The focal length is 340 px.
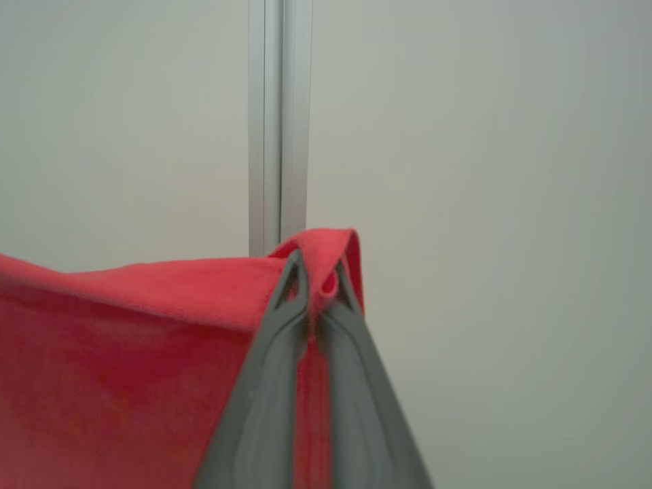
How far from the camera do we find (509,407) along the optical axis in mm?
382

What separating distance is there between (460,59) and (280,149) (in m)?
0.21

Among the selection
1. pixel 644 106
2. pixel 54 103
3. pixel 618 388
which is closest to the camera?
pixel 644 106

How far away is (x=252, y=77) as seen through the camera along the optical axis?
1.213ft

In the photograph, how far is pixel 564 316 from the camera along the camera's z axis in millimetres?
356

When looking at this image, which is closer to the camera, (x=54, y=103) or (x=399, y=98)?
(x=399, y=98)

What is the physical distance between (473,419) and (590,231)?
0.802ft

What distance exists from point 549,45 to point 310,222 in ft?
0.97

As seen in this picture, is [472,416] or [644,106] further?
[472,416]

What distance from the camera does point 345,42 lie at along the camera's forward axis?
34.3 cm

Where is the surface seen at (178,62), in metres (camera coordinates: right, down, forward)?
(-0.171, -0.213, 0.375)

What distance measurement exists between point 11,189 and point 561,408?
29.25 inches

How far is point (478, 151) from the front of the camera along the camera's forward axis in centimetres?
34.2

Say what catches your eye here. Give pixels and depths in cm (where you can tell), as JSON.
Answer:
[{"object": "red garment", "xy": [53, 360]}, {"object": "post", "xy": [273, 122], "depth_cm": 37.6}]

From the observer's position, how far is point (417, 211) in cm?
36.0

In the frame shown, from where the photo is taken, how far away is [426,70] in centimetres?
33.6

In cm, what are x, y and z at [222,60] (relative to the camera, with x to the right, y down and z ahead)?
(-11.8, -21.0, 37.0)

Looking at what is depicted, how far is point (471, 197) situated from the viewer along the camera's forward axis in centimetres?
35.0
